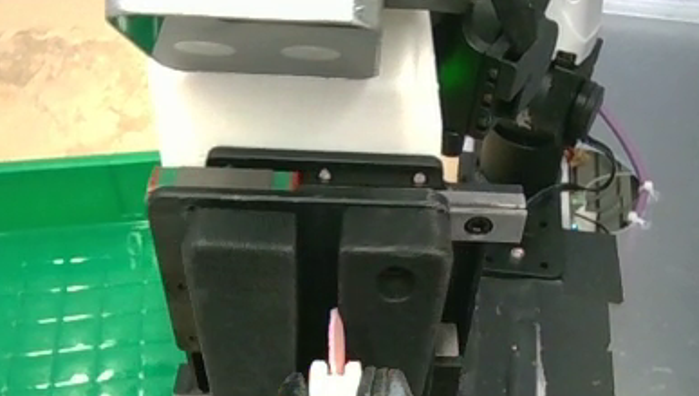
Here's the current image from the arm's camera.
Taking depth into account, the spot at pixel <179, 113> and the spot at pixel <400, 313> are 60 mm apart.
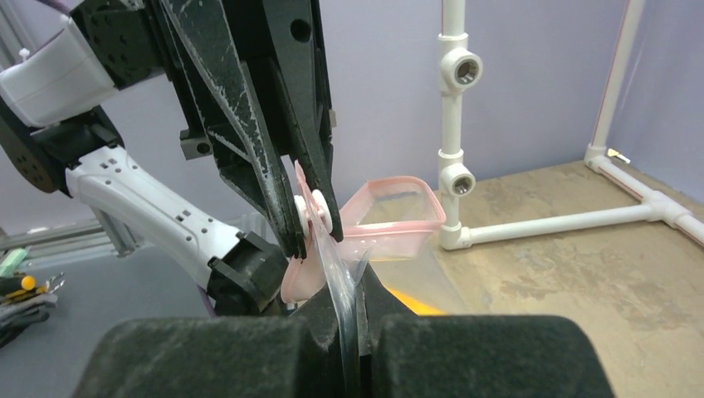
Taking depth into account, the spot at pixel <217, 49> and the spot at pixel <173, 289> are 535 mm apart.
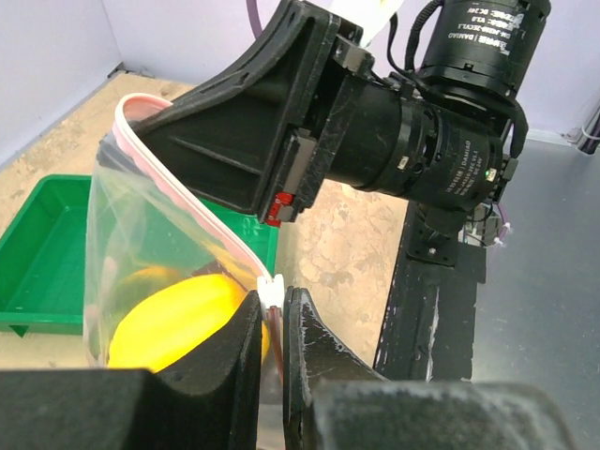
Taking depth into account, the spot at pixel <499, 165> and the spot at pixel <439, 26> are 86 mm apart.
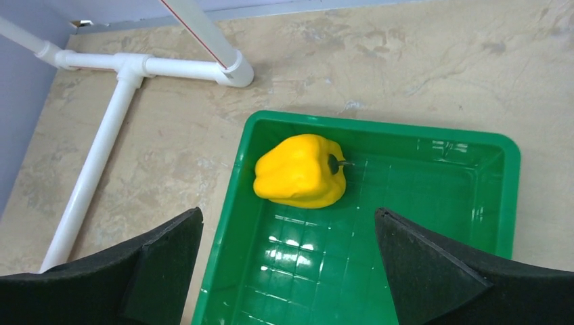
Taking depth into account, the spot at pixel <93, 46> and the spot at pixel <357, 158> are 531 mm apart.
